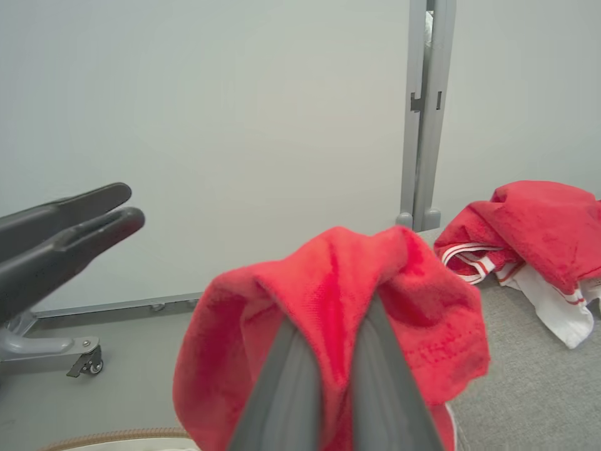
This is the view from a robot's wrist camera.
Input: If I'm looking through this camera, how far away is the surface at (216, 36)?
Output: about 0.525 meters
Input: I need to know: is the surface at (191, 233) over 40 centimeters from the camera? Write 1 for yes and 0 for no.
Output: 1
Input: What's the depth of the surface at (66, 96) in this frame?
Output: about 0.562 meters
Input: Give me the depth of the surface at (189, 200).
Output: about 0.671 meters
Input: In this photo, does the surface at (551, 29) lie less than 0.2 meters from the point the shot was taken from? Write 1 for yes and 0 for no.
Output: 0
